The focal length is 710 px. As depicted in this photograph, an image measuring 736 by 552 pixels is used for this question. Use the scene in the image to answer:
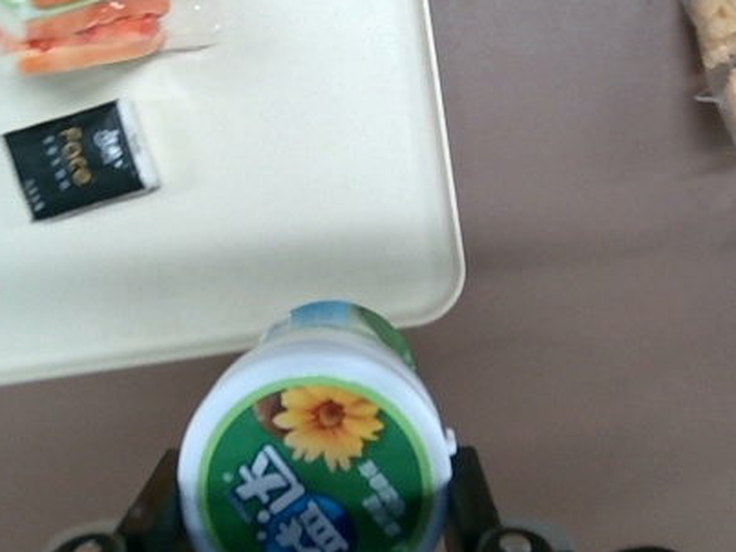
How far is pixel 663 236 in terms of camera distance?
1.413 ft

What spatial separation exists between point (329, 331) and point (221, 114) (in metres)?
0.297

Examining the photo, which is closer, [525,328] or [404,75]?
[404,75]

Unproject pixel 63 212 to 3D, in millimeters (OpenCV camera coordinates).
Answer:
(-177, -37, 407)

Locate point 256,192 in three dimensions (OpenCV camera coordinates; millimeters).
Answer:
(-68, -51, 431)

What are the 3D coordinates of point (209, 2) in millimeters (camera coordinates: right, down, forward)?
(-93, -160, 403)

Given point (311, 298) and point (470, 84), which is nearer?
point (470, 84)

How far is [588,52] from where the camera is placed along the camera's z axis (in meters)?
0.406

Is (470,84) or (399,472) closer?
(399,472)

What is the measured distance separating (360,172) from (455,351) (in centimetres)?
12.9

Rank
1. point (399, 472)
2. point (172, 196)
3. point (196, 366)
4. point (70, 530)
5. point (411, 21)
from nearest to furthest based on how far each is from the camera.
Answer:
point (399, 472) < point (411, 21) < point (172, 196) < point (196, 366) < point (70, 530)

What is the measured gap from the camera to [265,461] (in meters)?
0.140

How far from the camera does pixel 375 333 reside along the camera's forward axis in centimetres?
17.9

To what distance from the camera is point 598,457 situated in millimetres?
467

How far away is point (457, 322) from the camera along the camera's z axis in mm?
448

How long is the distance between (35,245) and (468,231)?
272 mm

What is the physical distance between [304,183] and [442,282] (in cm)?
10.5

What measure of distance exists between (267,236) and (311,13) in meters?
0.136

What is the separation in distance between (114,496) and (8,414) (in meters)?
0.089

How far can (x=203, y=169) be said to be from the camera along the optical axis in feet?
1.403

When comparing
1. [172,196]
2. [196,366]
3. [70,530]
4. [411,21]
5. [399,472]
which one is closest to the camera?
[399,472]

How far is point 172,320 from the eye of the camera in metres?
0.451

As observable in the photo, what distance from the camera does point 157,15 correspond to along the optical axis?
1.311ft
